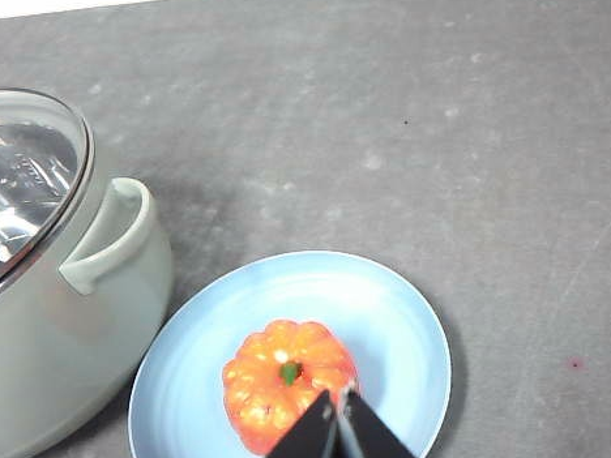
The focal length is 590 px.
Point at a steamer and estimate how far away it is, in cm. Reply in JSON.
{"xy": [28, 346], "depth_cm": 31.5}
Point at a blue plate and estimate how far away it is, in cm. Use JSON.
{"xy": [401, 321], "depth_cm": 38.7}
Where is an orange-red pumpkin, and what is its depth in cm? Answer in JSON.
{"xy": [290, 382], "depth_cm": 31.6}
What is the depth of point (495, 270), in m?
0.41
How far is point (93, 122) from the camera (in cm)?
62.7
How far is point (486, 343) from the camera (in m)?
0.37
